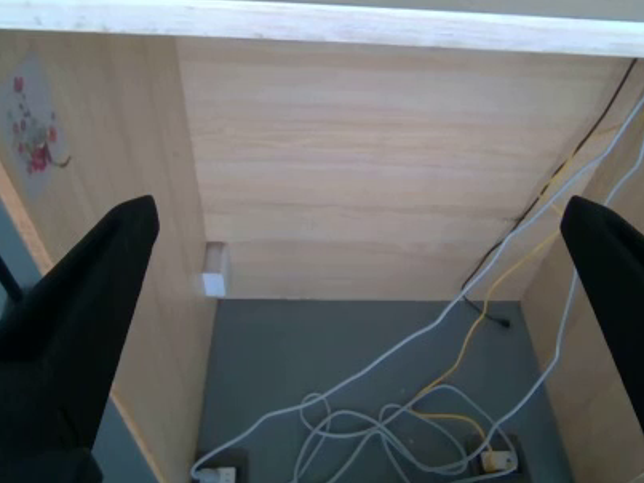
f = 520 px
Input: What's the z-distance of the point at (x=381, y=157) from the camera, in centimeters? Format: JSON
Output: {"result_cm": 94.5}
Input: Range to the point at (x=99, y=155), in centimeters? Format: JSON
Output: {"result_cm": 49.3}
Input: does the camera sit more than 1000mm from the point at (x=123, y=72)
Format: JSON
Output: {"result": false}
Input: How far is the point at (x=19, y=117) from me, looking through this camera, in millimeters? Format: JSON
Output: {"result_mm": 348}
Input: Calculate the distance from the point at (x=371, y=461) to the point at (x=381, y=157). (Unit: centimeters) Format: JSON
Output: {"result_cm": 58.3}
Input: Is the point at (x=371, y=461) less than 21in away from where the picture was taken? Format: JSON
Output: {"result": false}
